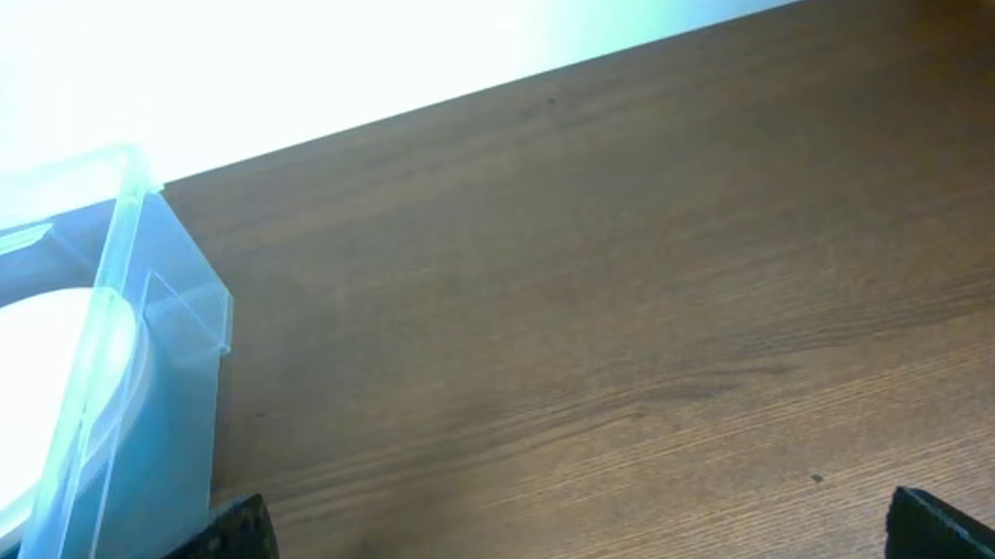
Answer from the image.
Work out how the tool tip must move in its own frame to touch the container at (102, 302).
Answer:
Left by 9.6 inches, then down by 2.4 inches, then forward by 8.5 inches.
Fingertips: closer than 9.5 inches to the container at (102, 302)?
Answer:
Nope.
